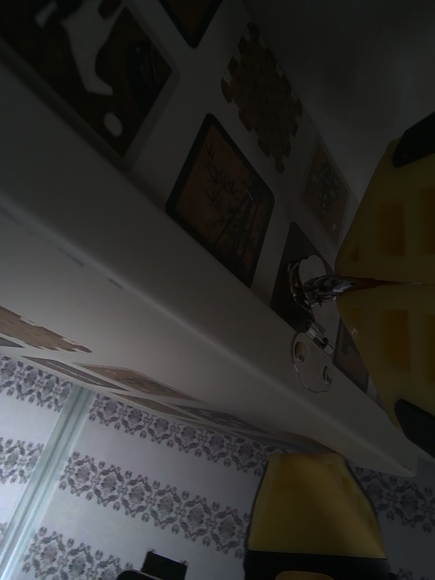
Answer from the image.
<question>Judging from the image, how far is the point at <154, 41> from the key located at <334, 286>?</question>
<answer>6.5 cm</answer>
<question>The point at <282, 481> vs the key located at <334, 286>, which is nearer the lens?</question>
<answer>the key located at <334, 286></answer>
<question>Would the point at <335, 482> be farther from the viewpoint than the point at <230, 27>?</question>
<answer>yes</answer>
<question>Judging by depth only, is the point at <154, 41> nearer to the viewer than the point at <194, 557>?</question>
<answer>yes</answer>
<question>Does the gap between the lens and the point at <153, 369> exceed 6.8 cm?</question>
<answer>yes</answer>
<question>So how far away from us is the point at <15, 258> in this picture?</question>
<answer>5.5 cm</answer>
